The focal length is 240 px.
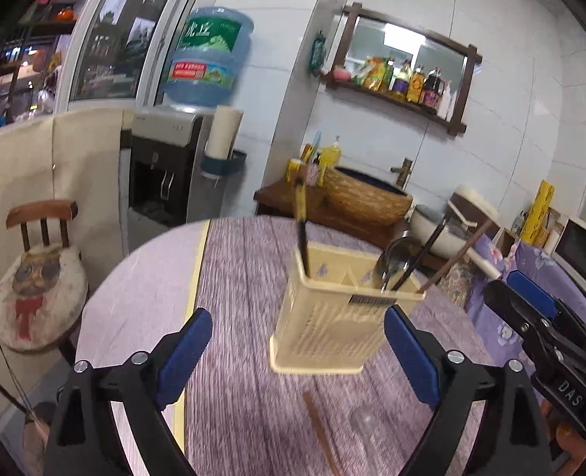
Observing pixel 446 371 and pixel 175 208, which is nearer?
pixel 446 371

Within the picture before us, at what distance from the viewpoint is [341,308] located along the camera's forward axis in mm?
211

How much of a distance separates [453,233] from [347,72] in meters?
0.86

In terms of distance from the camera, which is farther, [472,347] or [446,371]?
[472,347]

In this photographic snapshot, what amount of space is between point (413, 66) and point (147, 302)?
1331mm

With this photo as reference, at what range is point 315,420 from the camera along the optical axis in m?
0.21

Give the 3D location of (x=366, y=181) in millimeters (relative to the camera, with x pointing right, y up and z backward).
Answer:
(349, 271, -1071)

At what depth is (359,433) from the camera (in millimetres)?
201

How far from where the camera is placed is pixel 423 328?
0.40 meters

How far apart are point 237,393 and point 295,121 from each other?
1026 millimetres

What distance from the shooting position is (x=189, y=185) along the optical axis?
72.4cm

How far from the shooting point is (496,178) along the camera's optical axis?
907 mm

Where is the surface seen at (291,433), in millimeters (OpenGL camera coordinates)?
(-3, -210, -193)

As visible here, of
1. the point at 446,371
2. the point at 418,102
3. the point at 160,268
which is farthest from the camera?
the point at 418,102

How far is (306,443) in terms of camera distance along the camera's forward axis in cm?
18.3

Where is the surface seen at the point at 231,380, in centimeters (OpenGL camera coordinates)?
(-7.3, -16.7, -23.6)

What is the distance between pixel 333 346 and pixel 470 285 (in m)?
0.77

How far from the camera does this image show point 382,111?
100.5 centimetres

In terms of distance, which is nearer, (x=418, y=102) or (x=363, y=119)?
(x=418, y=102)

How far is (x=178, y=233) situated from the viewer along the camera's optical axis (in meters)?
0.47

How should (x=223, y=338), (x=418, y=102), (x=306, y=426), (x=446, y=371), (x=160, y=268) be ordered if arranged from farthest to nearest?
1. (x=418, y=102)
2. (x=160, y=268)
3. (x=223, y=338)
4. (x=306, y=426)
5. (x=446, y=371)

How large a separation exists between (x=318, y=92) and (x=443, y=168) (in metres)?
0.75

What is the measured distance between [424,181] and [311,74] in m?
0.76
